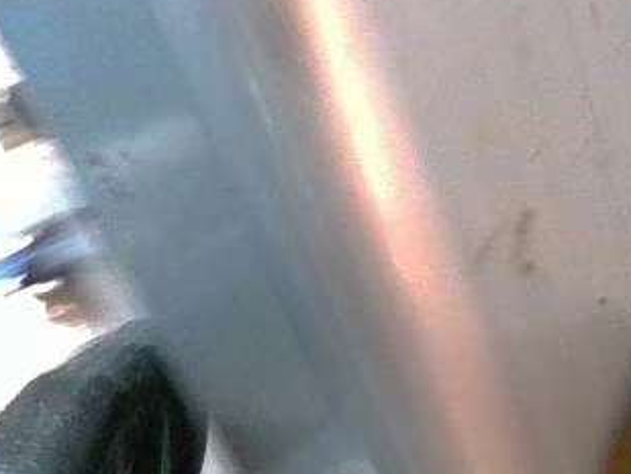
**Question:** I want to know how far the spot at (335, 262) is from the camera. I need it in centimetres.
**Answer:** 6.6 centimetres

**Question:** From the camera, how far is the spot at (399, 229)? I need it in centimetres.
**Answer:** 6.5 centimetres

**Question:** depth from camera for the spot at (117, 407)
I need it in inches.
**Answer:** 2.9 inches

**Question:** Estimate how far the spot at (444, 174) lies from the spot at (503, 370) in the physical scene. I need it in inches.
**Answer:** 0.7 inches

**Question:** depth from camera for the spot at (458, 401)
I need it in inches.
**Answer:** 2.7 inches

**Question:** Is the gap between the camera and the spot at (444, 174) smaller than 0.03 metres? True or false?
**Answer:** false

